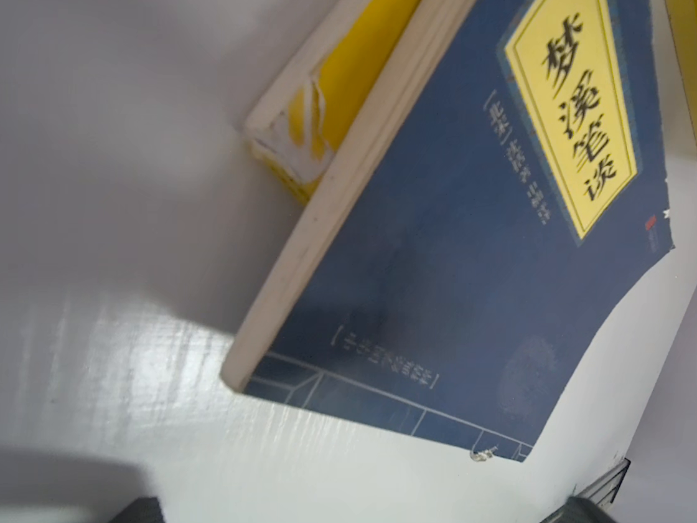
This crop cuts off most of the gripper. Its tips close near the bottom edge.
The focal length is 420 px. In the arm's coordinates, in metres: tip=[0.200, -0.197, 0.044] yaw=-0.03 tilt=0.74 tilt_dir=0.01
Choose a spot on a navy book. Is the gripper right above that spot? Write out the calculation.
Navy book: pixel (503, 229)
Going straight down, the gripper lands at: (277, 433)
Error right in the picture ≈ 0.064 m
Error up in the picture ≈ 0.049 m
Picture right, in the arm's axes = (cos(yaw), sin(yaw)) = (cos(-0.03), sin(-0.03)) = (1.000, -0.030)
Picture up, in the arm's axes = (-sin(yaw), cos(yaw)) = (0.030, 1.000)
Move = error right * picture right + error up * picture up = 0.064 * (1.000, -0.030) + 0.049 * (0.030, 1.000) = (0.065, 0.047) m
Target = tip + move = (0.200, -0.197) + (0.065, 0.047) = (0.265, -0.150) m
Distance to move = sqrt(0.065^2 + 0.047^2) = 0.080 m
Lined up (within 0.02 m)? 0.080 >= 0.02, so no
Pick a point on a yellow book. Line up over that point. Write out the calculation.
Yellow book: pixel (300, 120)
Going straight down, the gripper lands at: (277, 433)
Error right in the picture ≈ 0.007 m
Error up in the picture ≈ 0.078 m
Picture right, in the arm's axes = (cos(yaw), sin(yaw)) = (cos(-0.03), sin(-0.03)) = (1.000, -0.030)
Picture up, in the arm's axes = (-sin(yaw), cos(yaw)) = (0.030, 1.000)
Move = error right * picture right + error up * picture up = 0.007 * (1.000, -0.030) + 0.078 * (0.030, 1.000) = (0.009, 0.078) m
Target = tip + move = (0.200, -0.197) + (0.009, 0.078) = (0.209, -0.119) m
Distance to move = sqrt(0.009^2 + 0.078^2) = 0.079 m
Lined up before the move (within 0.02 m)? 0.079 >= 0.02, so no
